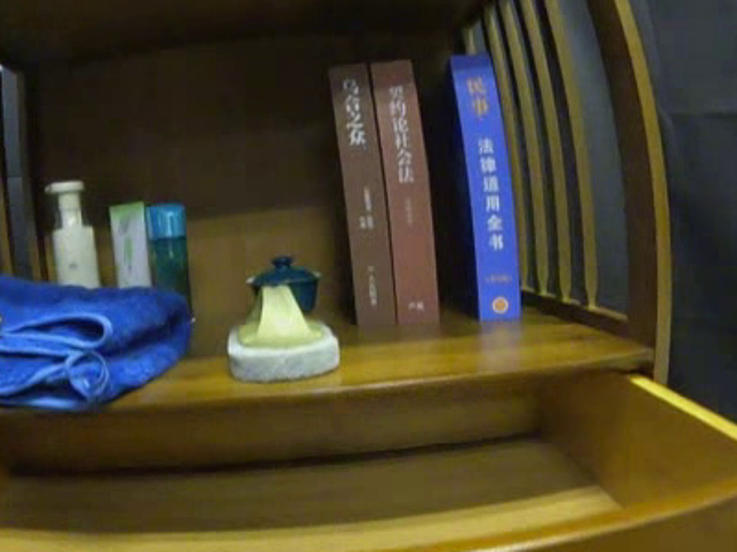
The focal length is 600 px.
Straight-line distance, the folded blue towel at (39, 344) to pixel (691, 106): 1002 millimetres.
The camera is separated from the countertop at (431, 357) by 408 millimetres.
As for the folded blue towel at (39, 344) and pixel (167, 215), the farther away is pixel (167, 215).
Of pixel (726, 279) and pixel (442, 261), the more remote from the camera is pixel (726, 279).
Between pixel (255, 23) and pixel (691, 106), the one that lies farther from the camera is pixel (691, 106).
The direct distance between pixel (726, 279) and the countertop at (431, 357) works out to 711 millimetres.
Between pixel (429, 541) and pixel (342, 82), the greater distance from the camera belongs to pixel (342, 82).
